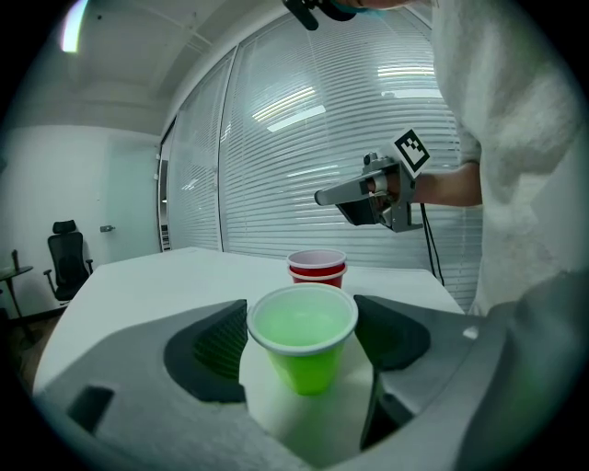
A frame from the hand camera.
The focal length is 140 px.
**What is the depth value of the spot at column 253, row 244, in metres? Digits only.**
0.566

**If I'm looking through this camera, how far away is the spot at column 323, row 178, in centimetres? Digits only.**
41.1

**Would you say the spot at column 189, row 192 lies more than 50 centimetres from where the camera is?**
Yes.

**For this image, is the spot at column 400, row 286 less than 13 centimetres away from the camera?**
No.

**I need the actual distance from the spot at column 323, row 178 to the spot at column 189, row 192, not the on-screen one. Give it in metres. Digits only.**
0.953

